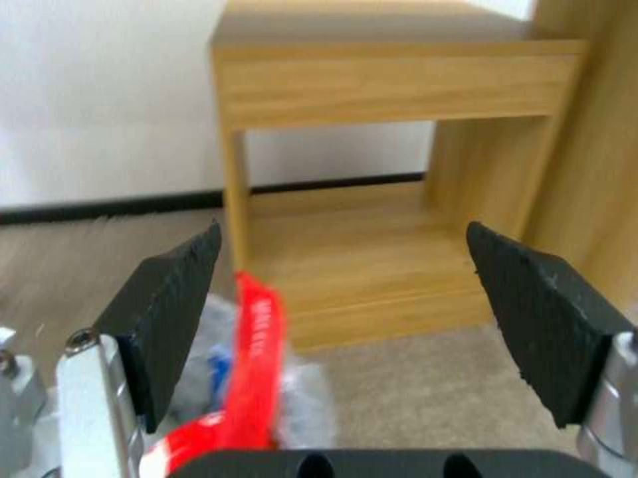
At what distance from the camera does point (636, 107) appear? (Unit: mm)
492
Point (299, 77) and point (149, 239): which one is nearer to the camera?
point (299, 77)
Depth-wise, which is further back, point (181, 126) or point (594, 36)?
point (181, 126)
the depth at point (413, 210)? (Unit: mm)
913
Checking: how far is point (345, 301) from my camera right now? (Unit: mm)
683
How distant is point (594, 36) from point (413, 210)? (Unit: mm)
467
